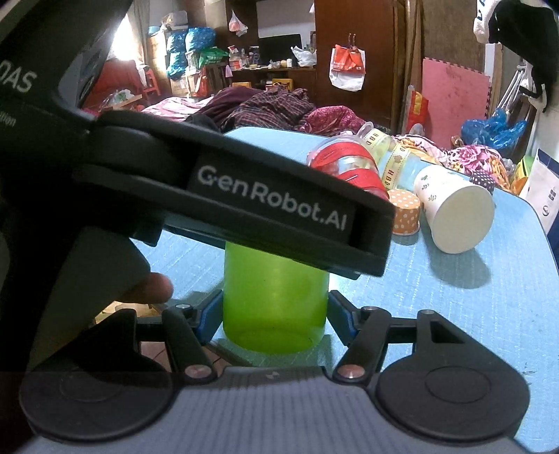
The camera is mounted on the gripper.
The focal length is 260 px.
Find the depth of point (285, 109). Give it in meters. A rough figure will do. Digits only. -> 1.2
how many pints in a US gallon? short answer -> 8 pints
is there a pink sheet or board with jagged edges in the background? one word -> Yes
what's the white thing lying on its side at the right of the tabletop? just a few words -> a white paper cup
I need the actual distance from point (238, 101) to point (347, 17), not the on-screen one. Give it in meters. A rough figure will do. Digits only. -> 1.6
Give an estimate of the distance between the blue table at pixel (488, 314) and the translucent green cup at pixel (276, 304). Give it in meters. A rough figure will do. Digits only. -> 0.2
Does point (303, 55) lie beyond 4 m of the camera? -> No.
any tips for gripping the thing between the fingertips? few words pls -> Squeeze gently, keep it upright
